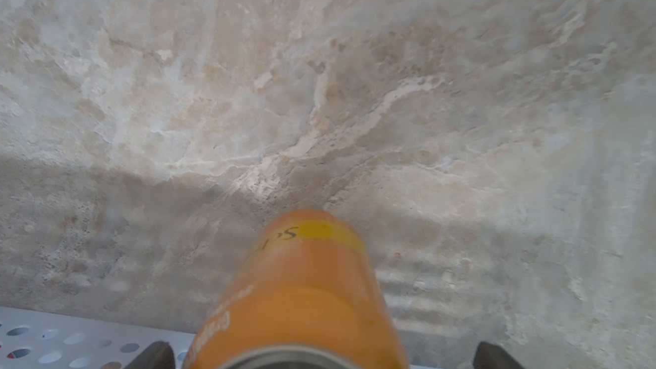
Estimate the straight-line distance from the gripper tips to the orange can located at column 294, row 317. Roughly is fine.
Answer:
2 centimeters.
